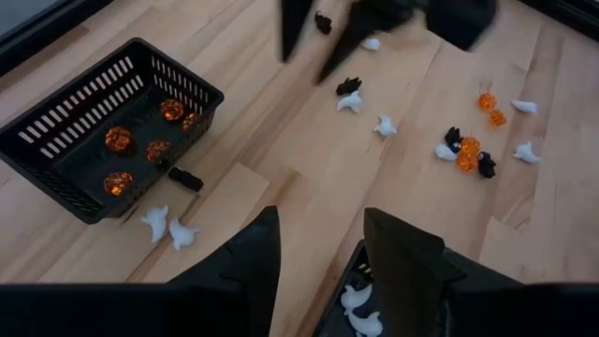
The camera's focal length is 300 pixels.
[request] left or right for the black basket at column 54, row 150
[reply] left
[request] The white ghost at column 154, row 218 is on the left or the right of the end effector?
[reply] left
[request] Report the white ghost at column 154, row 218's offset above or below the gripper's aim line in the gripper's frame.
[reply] down 7.9 cm
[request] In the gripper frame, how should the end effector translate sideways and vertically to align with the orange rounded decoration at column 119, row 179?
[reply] left 18.2 cm; down 4.8 cm
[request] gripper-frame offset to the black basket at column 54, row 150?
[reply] left 24.2 cm; down 2.2 cm; forward 17.3 cm
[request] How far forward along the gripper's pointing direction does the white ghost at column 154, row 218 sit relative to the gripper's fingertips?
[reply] 14.8 cm
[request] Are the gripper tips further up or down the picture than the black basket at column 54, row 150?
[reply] down
